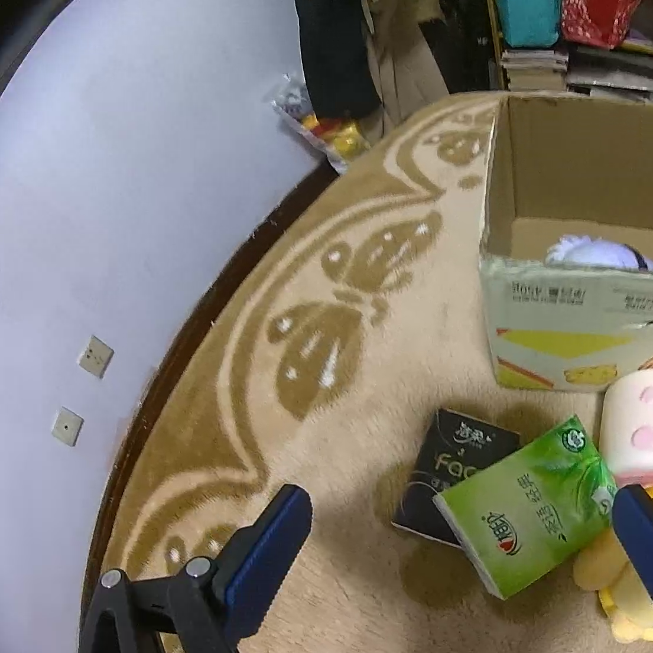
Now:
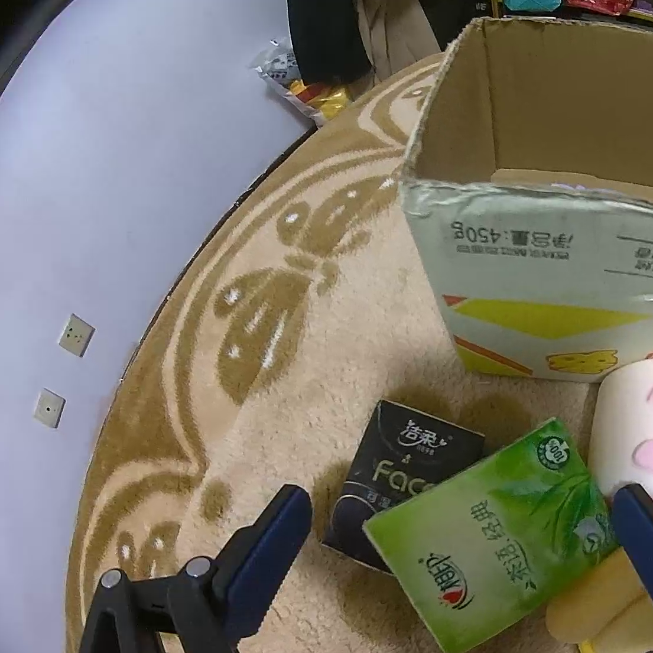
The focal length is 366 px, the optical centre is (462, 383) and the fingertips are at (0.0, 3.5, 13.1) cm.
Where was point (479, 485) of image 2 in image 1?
[521, 463]
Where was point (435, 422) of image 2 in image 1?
[481, 424]
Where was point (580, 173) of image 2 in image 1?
[585, 220]
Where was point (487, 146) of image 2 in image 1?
[509, 201]
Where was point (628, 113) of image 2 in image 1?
[626, 168]
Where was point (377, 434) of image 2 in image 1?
[437, 434]
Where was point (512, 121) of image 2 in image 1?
[531, 178]
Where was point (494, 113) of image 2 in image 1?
[517, 172]
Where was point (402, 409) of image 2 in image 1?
[456, 415]
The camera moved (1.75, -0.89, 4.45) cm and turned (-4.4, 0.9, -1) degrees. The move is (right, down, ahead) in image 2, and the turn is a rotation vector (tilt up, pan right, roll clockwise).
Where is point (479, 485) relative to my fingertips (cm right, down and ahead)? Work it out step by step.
Same point in image 1: (521, 463)
Lens distortion: small
Without the rotation = (521, 463) rotated by (4.4, -0.9, 1) degrees = (513, 435)
Parallax in y = 435 - 485 = -50 px
Pixels from centre = 435 - 383 = 52 px
Depth = (focal length * move down - pixels from centre * move ahead) / parallax = (366 * (-0.89) - 52 * 4.45) / (-50) = (-325.74 - 231.4) / (-50) = -557.14 / (-50) = 11.1 cm
Right of the camera = (x - centre x) * depth / focal length = (479 - 462) * 11.1 / 366 = 0.5 cm
Down from the camera = (y - centre y) * depth / focal length = (485 - 383) * 11.1 / 366 = 3.1 cm
Offset = (right, down, depth) - fingertips = (0.5, 3.1, 11.1) - (0.0, 3.5, 13.1) = (0.5, -0.4, -2.0) cm
Between the fingers? yes
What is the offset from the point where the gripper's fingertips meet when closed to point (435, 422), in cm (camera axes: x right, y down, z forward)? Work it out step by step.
Same point in image 1: (481, 424)
Lens distortion: small
Without the rotation = (481, 424) rotated by (4.4, -0.9, 1) degrees = (475, 396)
Parallax in x = 475 - 435 = 40 px
Pixels from centre = 475 - 462 = 13 px
Depth = (focal length * move right - pixels from centre * move ahead) / parallax = (366 * 1.75 - 13 * 4.45) / 40 = (640.5 - 57.85) / 40 = 582.65 / 40 = 14.6 cm
Right of the camera = (x - centre x) * depth / focal length = (435 - 462) * 14.6 / 366 = -1.1 cm
Down from the camera = (y - centre y) * depth / focal length = (422 - 383) * 14.6 / 366 = 1.6 cm
Offset = (right, down, depth) - fingertips = (-1.1, 1.6, 14.6) - (0.0, 3.5, 13.1) = (-1.1, -1.9, 1.5) cm
Between the fingers? no
